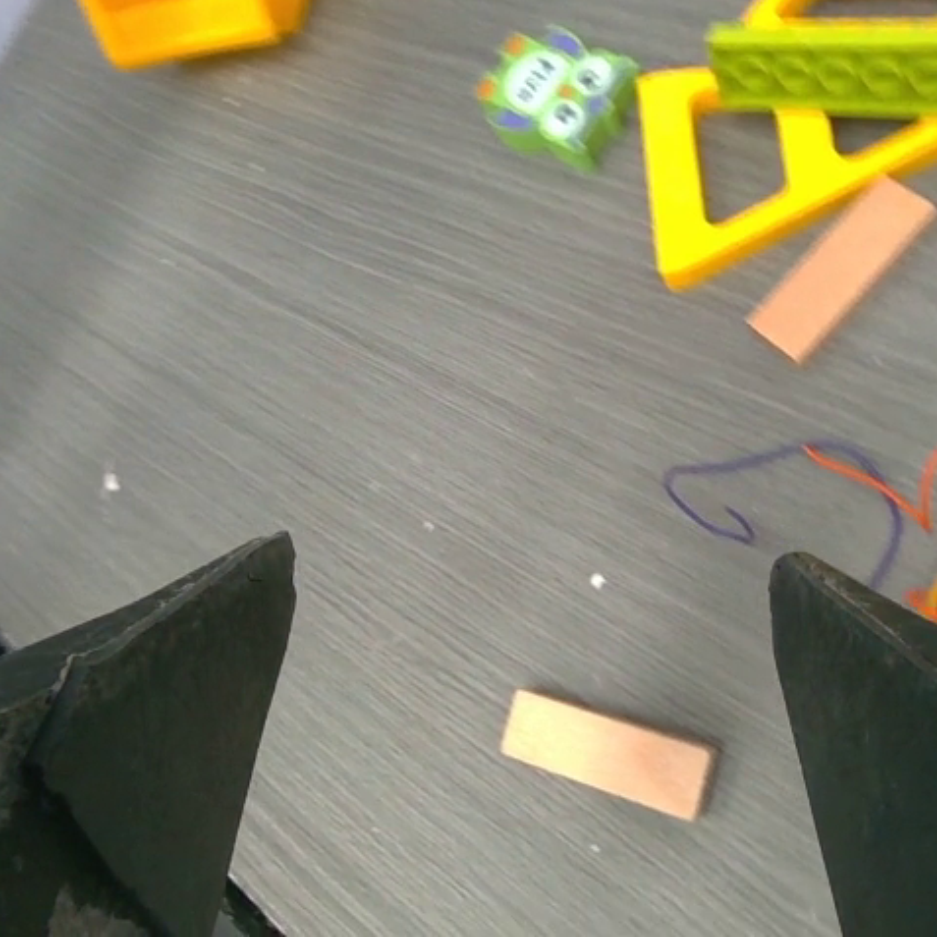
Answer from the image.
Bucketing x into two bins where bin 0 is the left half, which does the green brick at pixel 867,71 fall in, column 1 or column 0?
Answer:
Column 1.
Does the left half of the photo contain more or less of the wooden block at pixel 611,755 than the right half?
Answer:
Less.
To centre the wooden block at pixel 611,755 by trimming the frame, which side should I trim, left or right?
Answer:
Left.
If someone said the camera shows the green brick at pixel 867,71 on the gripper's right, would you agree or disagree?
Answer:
Agree.
